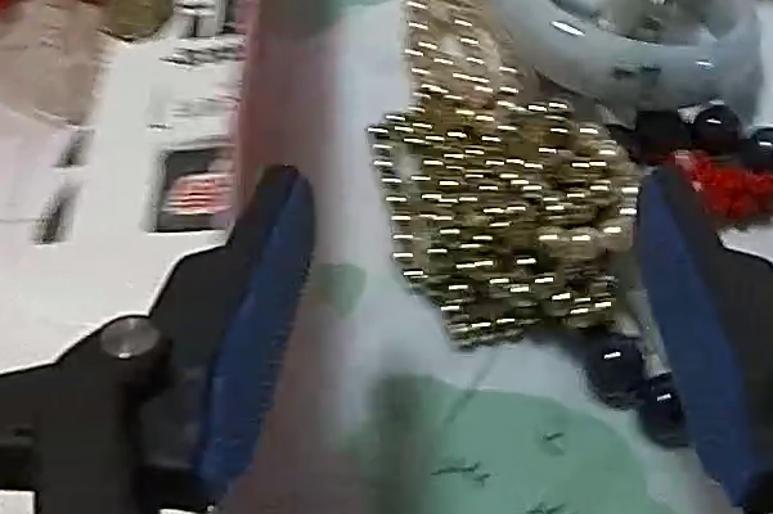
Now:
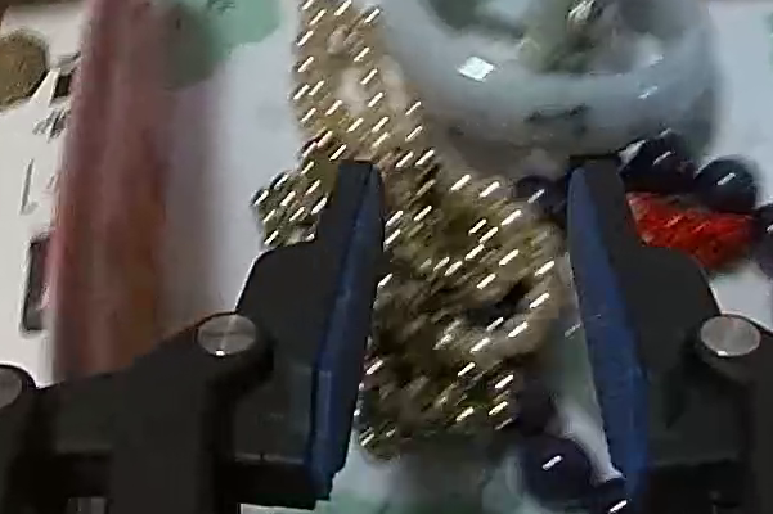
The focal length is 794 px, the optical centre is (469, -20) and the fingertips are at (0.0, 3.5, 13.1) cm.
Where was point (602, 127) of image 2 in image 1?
[669, 86]
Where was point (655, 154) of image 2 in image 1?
[709, 117]
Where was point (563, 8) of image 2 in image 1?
out of view
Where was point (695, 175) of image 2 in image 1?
[740, 138]
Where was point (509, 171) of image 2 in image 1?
[591, 119]
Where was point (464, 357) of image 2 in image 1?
[552, 264]
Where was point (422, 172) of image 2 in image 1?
[520, 116]
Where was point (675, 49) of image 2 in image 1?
[730, 35]
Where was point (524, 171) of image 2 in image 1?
[602, 120]
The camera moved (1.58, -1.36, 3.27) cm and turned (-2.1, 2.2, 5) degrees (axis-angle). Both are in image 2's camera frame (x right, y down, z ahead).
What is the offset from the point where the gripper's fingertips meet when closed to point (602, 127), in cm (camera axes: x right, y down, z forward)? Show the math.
Match in image 1: (669, 86)
Lens distortion: small
With the camera's turn undone = (669, 86) rotated by (2.1, -2.2, -5) degrees = (643, 39)
Disparity in y = 39 - 127 = -88 px
Pixels from centre = 39 - (-20) = 59 px
Depth = (focal length * move down - pixels from centre * move ahead) / disparity = (794 * (-1.36) - 59 * 3.27) / (-88) = (-1079.84 - 192.93) / (-88) = -1272.77 / (-88) = 14.5 cm
Right of the camera = (x - centre x) * depth / focal length = (602 - 469) * 14.5 / 794 = 2.4 cm
Down from the camera = (y - centre y) * depth / focal length = (127 - (-20)) * 14.5 / 794 = 2.7 cm
From the fingertips = (right, down, depth) - fingertips = (2.4, 2.7, 14.5) - (0.0, 3.5, 13.1) = (2.4, -0.8, 1.4) cm
Between the fingers? maybe
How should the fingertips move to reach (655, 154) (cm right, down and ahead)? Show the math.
Match in image 1: (709, 117)
Lens distortion: small
With the camera's turn undone = (709, 117) rotated by (2.1, -2.2, -5) degrees = (685, 66)
Disparity in y = 66 - 154 = -88 px
Pixels from centre = 66 - (-20) = 86 px
Depth = (focal length * move down - pixels from centre * move ahead) / disparity = (794 * (-1.36) - 86 * 3.27) / (-88) = (-1079.84 - 281.22) / (-88) = -1361.06 / (-88) = 15.5 cm
Right of the camera ≈ 3.8 cm
Down from the camera ≈ 3.5 cm
From the fingertips = (right, down, depth) - fingertips = (3.8, 3.5, 15.5) - (0.0, 3.5, 13.1) = (3.8, 0.0, 2.4) cm
Between the fingers? no
